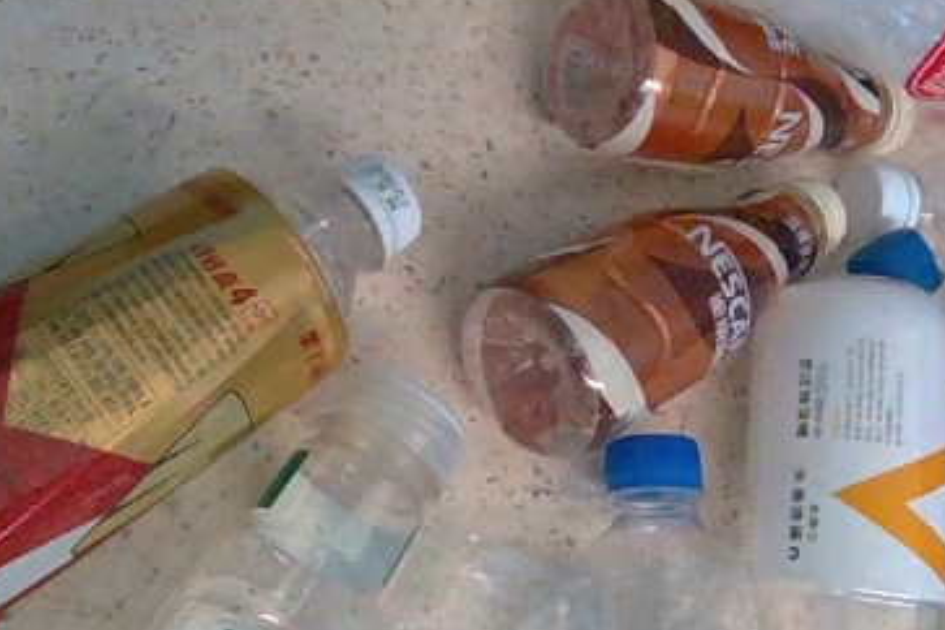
Grasp planning: width of the brown bottle at (584,339)?
Approximately 0.052 meters
Depth of the blue cap at (649,462) from the viewer?
Approximately 0.314 meters
